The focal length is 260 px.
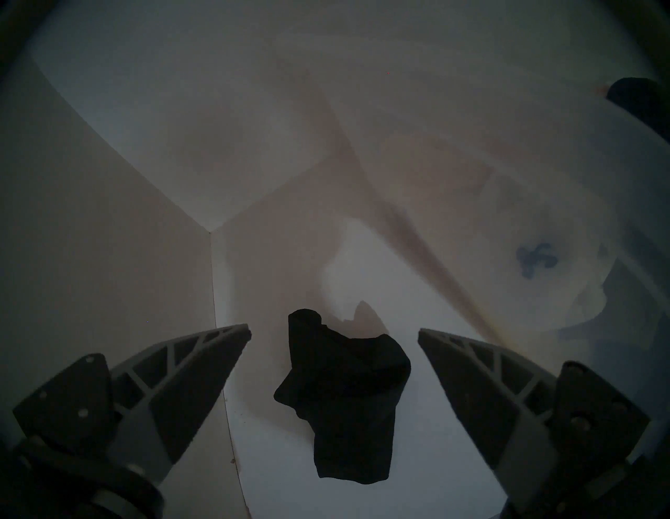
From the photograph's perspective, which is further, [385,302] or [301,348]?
[385,302]

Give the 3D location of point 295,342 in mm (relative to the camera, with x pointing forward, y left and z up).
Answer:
(240, 36, -80)

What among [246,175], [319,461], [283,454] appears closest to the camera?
[319,461]

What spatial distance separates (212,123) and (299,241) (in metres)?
0.21

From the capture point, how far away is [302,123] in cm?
39.6

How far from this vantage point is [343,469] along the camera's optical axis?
195 mm

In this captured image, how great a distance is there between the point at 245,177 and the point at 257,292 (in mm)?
205

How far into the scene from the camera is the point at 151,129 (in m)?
0.32

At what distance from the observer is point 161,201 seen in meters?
0.38

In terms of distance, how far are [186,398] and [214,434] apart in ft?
0.81

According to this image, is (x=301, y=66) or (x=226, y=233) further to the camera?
(x=226, y=233)

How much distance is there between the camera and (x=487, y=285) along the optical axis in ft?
0.77

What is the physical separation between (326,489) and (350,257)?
244 millimetres

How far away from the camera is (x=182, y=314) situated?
31.3 cm

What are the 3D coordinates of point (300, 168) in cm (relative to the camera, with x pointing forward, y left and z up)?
(45.2, 5.9, 16.1)

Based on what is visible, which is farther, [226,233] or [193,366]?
[226,233]

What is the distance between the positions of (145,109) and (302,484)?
482 millimetres

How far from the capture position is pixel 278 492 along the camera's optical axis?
0.703 ft

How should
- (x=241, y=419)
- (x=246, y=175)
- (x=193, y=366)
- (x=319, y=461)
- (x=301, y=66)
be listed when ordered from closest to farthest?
(x=193, y=366)
(x=319, y=461)
(x=241, y=419)
(x=301, y=66)
(x=246, y=175)

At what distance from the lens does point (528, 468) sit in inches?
1.81

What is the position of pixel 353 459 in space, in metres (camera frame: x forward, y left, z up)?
(0.193, -0.017, -0.168)

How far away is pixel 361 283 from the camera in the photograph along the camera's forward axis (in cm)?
29.4

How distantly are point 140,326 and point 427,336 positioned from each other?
28.0cm
